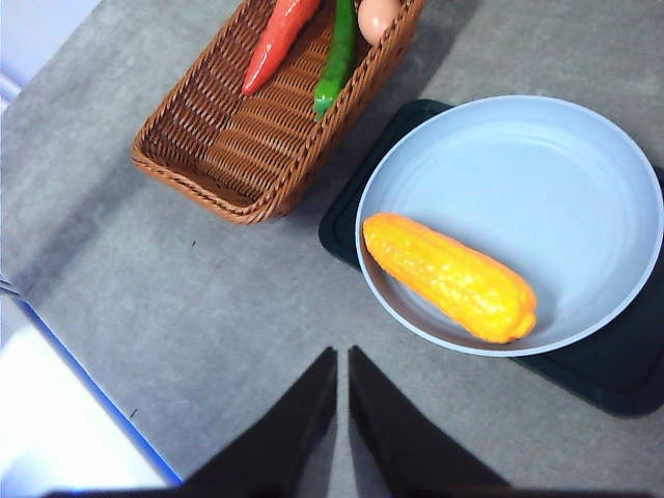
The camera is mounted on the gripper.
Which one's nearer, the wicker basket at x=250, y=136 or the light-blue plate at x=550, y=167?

Going with the light-blue plate.

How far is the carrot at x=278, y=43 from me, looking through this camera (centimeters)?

The carrot at x=278, y=43 sits about 47.4 cm away.

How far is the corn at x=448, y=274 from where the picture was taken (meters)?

About 0.294 m.

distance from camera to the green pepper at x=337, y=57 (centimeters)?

Looks like 42.8 cm.

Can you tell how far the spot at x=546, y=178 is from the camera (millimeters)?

Close to 342 mm.

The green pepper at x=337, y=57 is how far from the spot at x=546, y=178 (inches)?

It's about 8.4 in.

